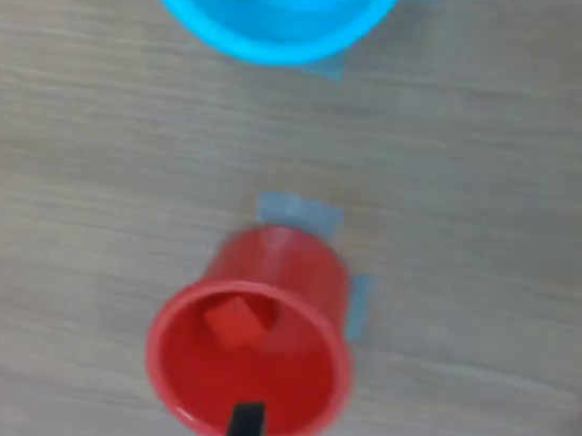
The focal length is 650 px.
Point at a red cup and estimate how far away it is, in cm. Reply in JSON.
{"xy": [251, 333], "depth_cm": 33.5}
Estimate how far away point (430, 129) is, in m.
0.311
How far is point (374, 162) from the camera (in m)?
0.322
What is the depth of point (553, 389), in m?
0.362
